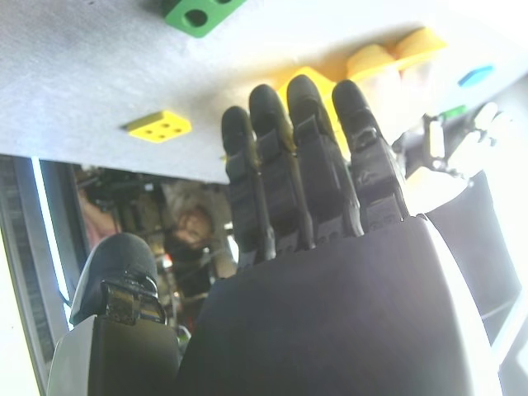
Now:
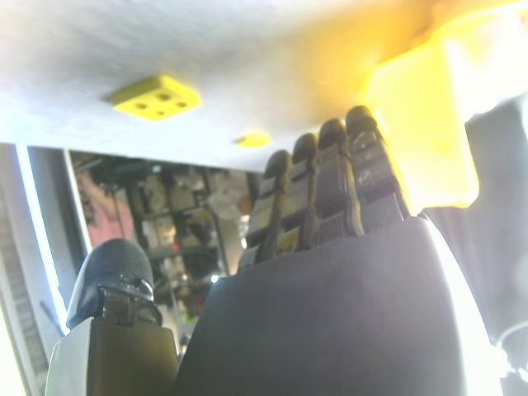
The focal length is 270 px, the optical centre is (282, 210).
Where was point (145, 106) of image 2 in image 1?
[151, 131]
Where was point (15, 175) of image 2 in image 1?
[31, 187]
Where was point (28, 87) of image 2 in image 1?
[71, 119]
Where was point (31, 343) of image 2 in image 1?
[41, 334]
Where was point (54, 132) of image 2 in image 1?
[79, 151]
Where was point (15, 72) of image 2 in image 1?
[65, 111]
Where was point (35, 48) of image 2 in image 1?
[83, 97]
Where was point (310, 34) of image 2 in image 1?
[268, 82]
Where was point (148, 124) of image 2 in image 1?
[150, 145]
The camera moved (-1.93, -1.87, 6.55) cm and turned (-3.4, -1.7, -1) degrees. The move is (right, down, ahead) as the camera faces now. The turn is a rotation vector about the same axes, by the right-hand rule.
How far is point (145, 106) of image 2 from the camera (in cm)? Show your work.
Match in image 1: (151, 131)
Lens distortion: small
With the camera's turn undone = (151, 131) rotated by (3.4, 1.7, 1) degrees = (160, 112)
Parallax in x = 160 - 145 = 15 px
Pixels from centre = 160 - 282 = -122 px
Depth = (focal length * move right - pixels from centre * move ahead) / parallax = (270 * (-1.93) - (-122) * 6.55) / 15 = (-521.1 - (-799.1)) / 15 = 278 / 15 = 18.5 cm
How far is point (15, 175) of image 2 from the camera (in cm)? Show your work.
Match in image 1: (31, 187)
Lens distortion: too large to triangulate
Depth ~ 33.3 cm
